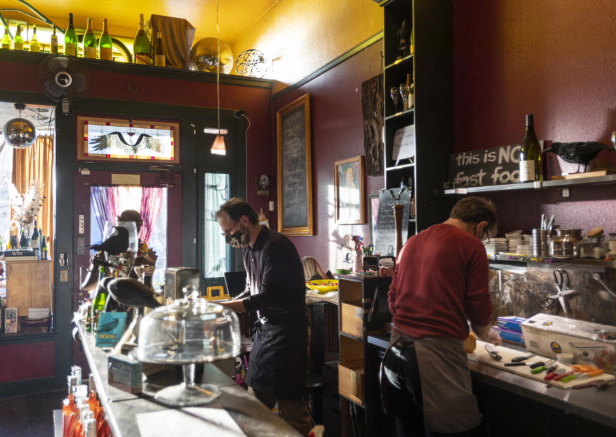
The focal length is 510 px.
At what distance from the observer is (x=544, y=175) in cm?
279

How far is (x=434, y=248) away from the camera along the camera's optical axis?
227cm

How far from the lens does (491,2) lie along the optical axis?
10.3 feet

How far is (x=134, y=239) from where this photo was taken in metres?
2.50

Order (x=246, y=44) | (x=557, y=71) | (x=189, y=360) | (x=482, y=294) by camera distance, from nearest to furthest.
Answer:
(x=189, y=360) < (x=482, y=294) < (x=557, y=71) < (x=246, y=44)

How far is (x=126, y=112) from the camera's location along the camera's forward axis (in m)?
5.56

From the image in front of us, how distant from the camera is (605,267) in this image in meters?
2.44

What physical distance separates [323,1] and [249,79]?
1.44 meters

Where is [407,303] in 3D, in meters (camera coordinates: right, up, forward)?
(0.46, -0.40, 2.35)

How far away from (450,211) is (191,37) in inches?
172

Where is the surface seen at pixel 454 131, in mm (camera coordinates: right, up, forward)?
(997, 588, 3430)

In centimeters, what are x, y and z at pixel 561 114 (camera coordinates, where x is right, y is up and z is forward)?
(136, 56, 272)

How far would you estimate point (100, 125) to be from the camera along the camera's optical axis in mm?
5477

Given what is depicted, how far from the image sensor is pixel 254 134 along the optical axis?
6.14 meters

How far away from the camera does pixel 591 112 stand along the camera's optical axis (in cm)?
256

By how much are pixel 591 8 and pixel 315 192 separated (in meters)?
3.04

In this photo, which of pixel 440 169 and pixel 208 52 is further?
pixel 208 52

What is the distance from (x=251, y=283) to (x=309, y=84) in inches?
113

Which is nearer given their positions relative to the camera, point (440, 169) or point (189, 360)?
point (189, 360)

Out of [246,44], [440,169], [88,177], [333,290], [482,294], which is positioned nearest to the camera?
[482,294]

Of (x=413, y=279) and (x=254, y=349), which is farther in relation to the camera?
(x=254, y=349)

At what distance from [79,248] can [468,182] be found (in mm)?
4076

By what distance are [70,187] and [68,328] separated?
1.47m
